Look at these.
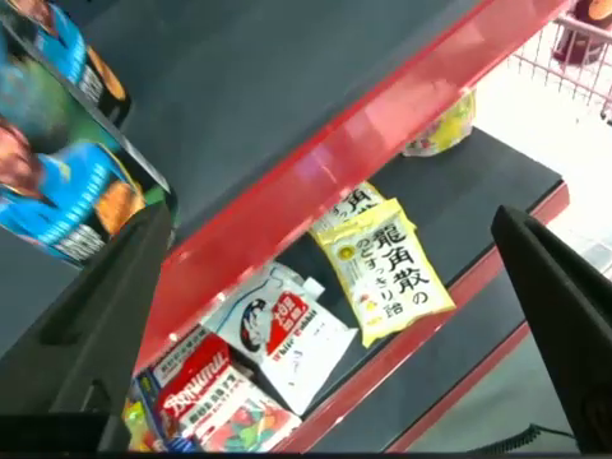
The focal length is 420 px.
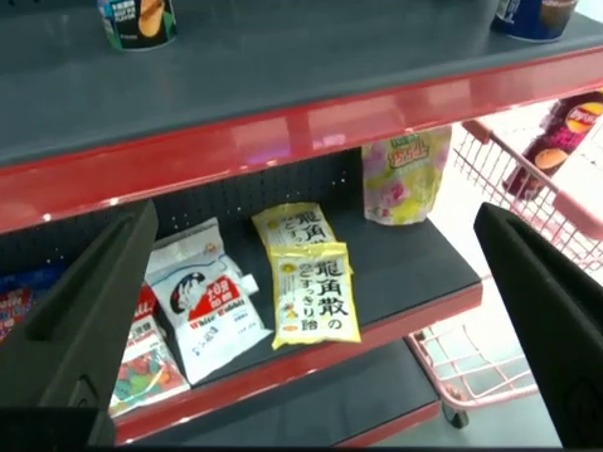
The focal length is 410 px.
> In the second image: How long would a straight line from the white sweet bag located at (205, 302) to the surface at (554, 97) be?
~19.9 inches
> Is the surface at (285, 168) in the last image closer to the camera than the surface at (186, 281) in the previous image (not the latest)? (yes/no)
no
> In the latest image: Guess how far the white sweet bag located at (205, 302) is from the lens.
~24.6 inches
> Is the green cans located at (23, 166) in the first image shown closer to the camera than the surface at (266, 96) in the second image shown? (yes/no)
yes
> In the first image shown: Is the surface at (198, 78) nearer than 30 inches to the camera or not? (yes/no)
yes
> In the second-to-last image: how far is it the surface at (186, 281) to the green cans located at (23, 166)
~3.8 inches
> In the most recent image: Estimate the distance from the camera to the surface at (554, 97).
~15.7 inches
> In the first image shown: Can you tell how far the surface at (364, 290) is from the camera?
~23.2 inches
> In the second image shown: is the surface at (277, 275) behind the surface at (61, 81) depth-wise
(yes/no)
yes
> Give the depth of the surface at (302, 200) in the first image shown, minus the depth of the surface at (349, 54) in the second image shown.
-5.2 inches
